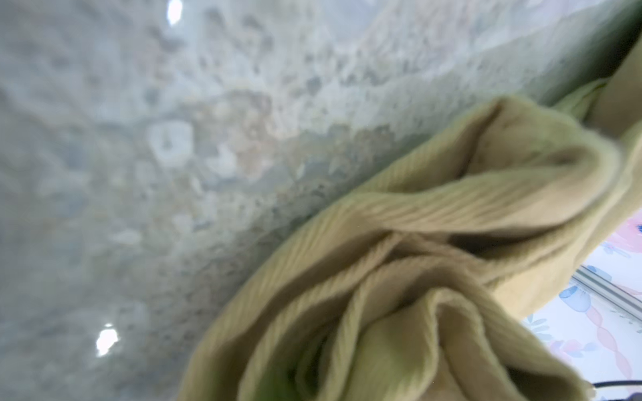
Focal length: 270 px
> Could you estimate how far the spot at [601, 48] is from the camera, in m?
Somewhere near 0.110 metres.
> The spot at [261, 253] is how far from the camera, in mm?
About 57 millimetres from the camera.
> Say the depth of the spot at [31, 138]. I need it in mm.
I'd estimate 31 millimetres.
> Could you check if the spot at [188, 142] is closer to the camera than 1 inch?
nope
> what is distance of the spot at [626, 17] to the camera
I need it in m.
I'd estimate 0.108 metres.
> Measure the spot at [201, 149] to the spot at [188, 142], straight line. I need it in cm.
Just about 0.2 centimetres.
